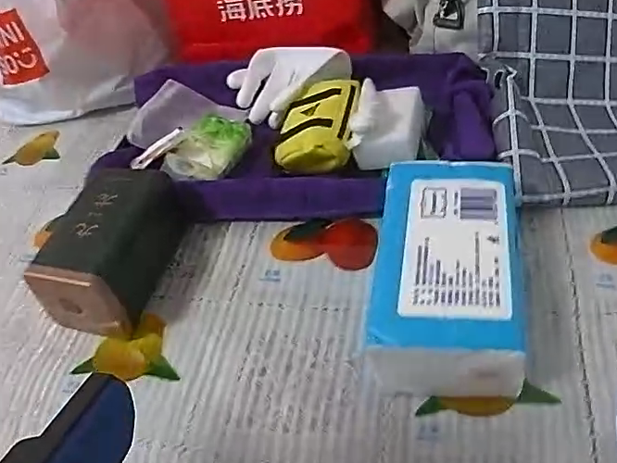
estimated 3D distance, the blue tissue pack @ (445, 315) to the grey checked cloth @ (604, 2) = 0.359 meters
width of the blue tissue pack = 0.089 meters
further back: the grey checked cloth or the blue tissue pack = The grey checked cloth
